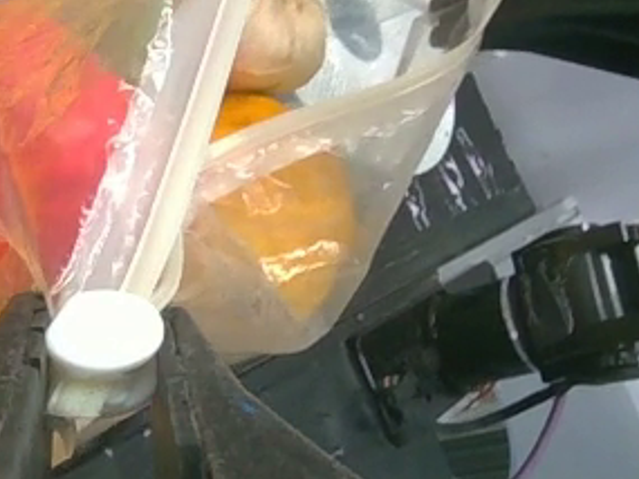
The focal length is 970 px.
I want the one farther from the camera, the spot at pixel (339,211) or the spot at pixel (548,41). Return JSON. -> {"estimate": "spot at pixel (548,41)"}
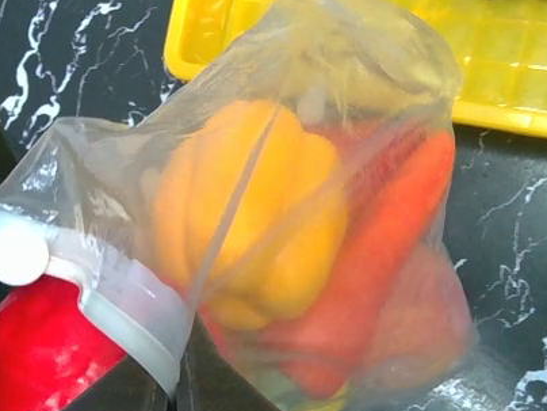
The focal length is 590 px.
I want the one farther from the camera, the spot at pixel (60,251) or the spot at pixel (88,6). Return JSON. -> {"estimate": "spot at pixel (88,6)"}
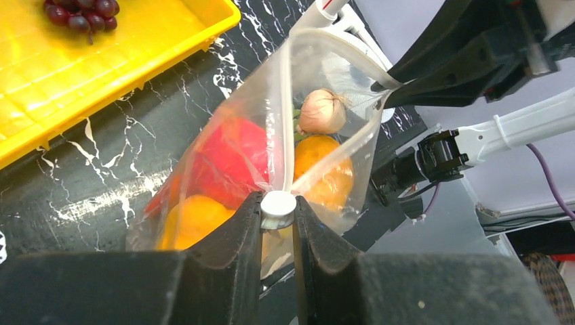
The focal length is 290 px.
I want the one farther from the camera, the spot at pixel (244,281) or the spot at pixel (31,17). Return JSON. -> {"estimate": "spot at pixel (31,17)"}
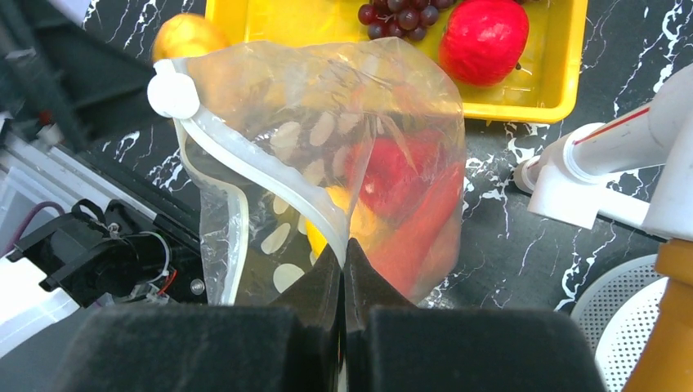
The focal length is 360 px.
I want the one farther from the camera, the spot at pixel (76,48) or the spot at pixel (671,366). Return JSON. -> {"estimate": "spot at pixel (76,48)"}
